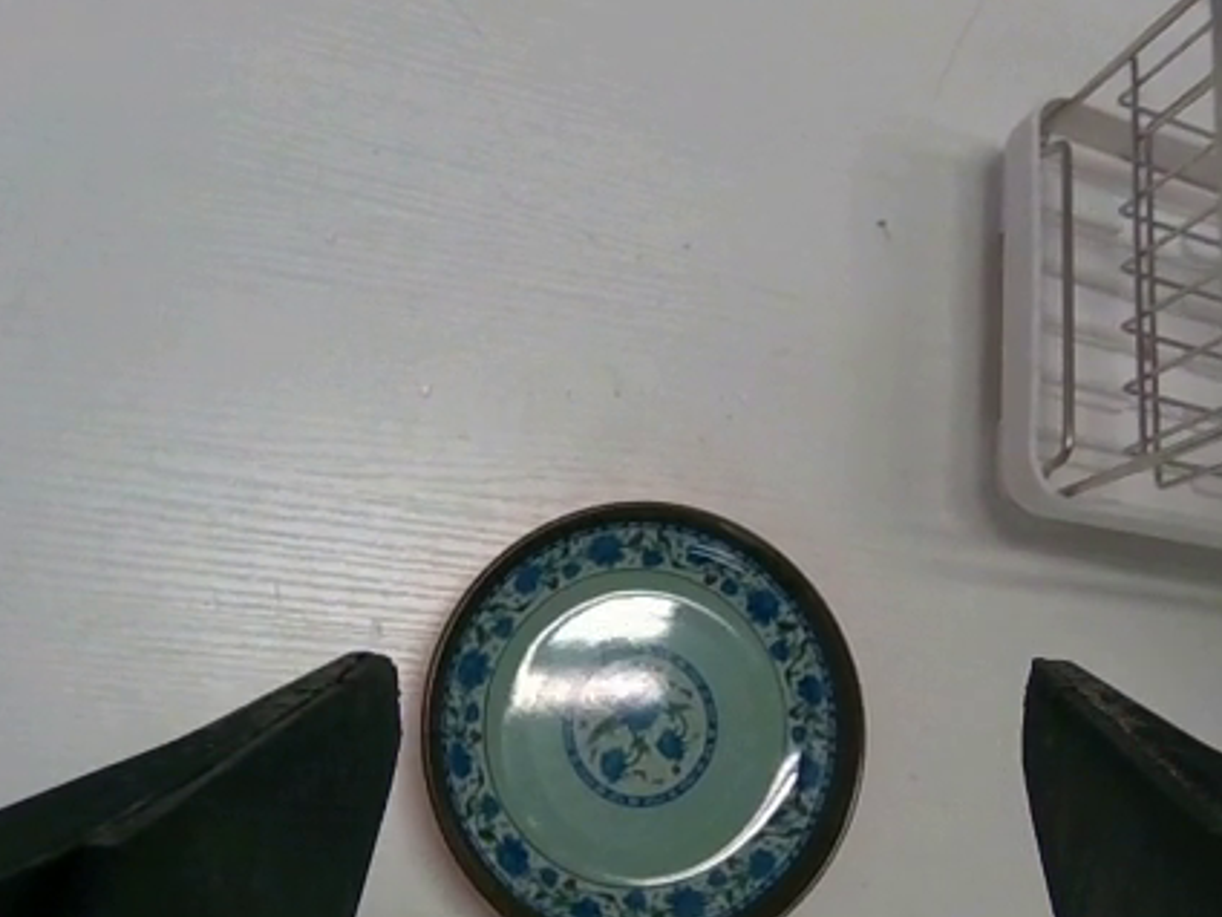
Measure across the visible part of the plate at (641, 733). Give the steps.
Actual size ≈ 14.8 cm
Opposite edges: (425, 736), (863, 736)
Size in pixels = 863 - 425 = 438 px
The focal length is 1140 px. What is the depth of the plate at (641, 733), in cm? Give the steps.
Depth = focal length × actual size / size in pixels = 1140 × 14.8 / 438 = 38.5 cm
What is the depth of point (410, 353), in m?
0.39
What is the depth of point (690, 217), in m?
0.43
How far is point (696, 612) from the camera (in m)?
0.39
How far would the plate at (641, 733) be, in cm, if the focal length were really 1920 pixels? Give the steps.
Depth = focal length × actual size / size in pixels = 1920 × 14.8 / 438 = 64.9 cm
